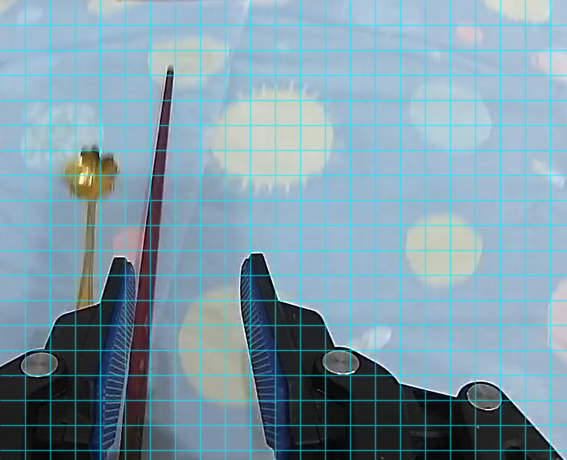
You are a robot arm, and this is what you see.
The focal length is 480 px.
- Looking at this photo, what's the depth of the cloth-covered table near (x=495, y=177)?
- About 22.5 centimeters
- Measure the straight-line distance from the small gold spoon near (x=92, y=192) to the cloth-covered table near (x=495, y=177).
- About 20.1 centimeters
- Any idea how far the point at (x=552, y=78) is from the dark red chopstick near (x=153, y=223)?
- About 25.5 centimeters
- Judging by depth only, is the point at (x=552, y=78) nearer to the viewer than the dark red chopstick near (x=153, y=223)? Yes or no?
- No
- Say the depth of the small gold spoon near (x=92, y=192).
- About 22.4 centimeters
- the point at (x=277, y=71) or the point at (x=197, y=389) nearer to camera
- The point at (x=197, y=389)
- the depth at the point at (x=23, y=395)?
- About 6.6 centimeters
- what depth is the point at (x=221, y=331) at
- About 19.0 centimeters
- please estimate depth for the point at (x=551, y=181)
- About 22.2 centimeters
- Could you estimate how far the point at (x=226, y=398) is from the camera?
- About 17.6 centimeters
